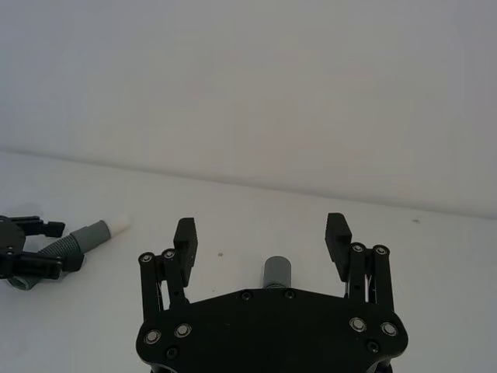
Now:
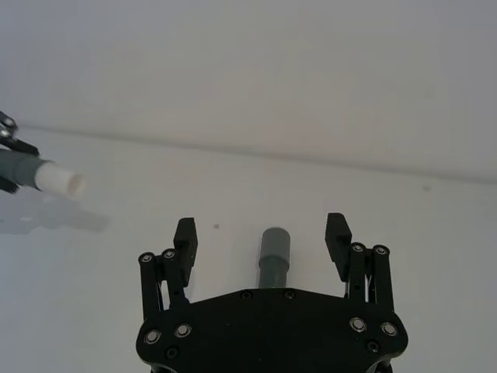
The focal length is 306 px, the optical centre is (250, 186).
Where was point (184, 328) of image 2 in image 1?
on the gripper
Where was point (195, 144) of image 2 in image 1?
[199, 174]
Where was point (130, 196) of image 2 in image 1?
[136, 223]
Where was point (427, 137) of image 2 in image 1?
[419, 173]
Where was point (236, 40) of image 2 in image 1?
[243, 81]
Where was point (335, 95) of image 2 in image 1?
[333, 132]
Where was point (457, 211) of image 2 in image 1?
[448, 244]
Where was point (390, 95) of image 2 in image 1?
[384, 135]
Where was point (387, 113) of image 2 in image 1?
[382, 151]
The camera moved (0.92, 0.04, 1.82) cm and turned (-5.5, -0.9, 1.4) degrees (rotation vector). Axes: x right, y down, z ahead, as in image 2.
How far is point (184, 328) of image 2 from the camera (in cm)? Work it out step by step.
Same point in image 1: it moves with the camera, so can't triangulate
Depth ≈ 10.3 cm
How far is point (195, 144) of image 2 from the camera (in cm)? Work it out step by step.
Same point in image 1: (199, 174)
Lens distortion: small
Without the rotation = (199, 174) rotated by (5.5, 0.9, -1.4) degrees = (203, 146)
Parallax in x = 203 - 195 = 8 px, too small to triangulate
Depth ≈ 45.2 cm
